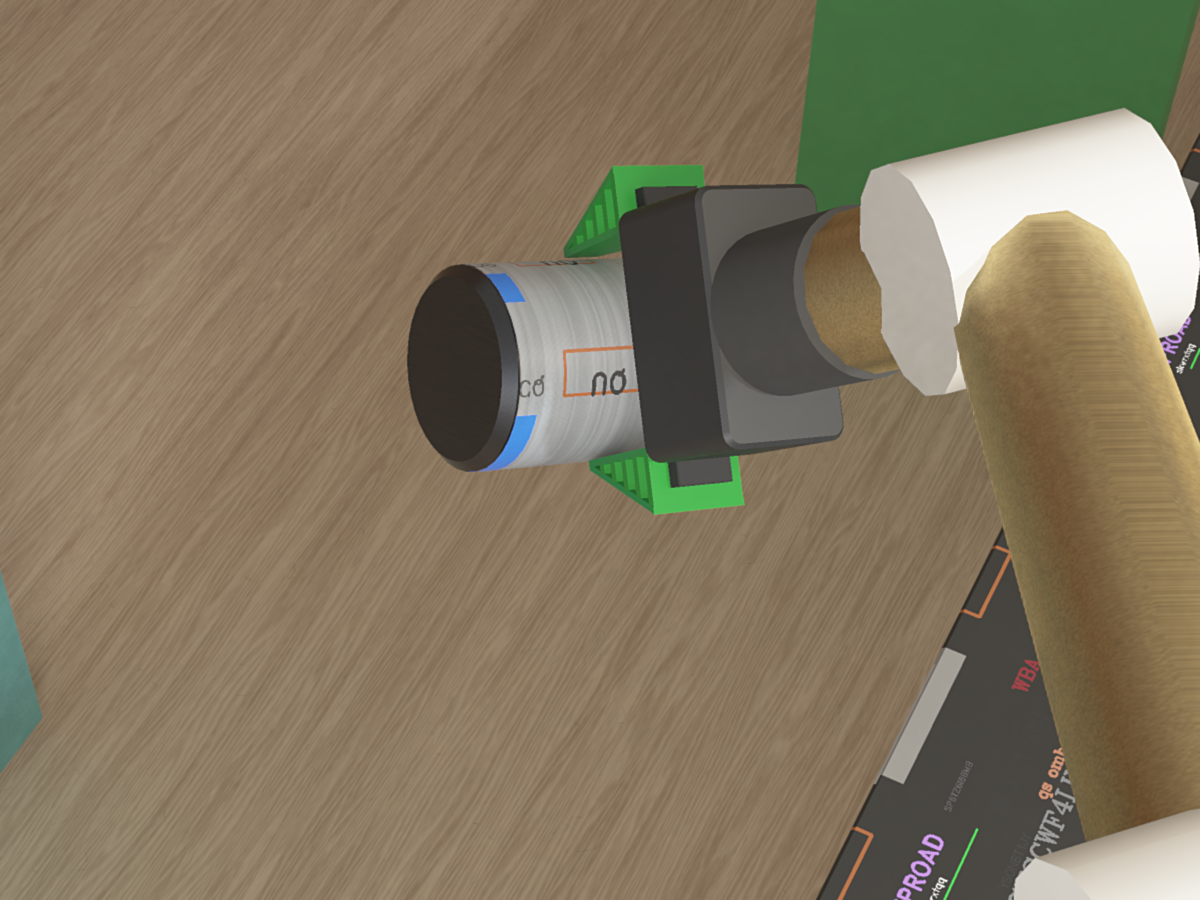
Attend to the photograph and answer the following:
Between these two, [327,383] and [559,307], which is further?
[327,383]

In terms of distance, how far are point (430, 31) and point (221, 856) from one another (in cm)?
105.7

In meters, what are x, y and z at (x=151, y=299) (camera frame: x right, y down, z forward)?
(-0.458, -0.154, 2.531)

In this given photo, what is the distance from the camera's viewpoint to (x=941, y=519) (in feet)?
7.808

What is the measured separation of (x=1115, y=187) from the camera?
2.253 ft

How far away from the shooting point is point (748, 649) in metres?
2.282

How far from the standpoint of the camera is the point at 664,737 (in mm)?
2222

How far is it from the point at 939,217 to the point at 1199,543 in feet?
0.488

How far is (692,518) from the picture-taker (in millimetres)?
2374

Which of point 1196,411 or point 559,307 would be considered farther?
point 1196,411

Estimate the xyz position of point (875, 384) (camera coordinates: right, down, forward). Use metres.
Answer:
(0.276, -0.066, 2.483)

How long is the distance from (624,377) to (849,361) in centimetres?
13.4

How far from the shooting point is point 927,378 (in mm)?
710

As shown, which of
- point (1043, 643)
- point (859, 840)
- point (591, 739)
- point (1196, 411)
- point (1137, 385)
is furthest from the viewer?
point (591, 739)

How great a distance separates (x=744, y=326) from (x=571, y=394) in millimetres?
102

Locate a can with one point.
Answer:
[525,364]

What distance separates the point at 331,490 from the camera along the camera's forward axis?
2385 mm

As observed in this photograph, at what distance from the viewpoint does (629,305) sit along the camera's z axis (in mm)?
838
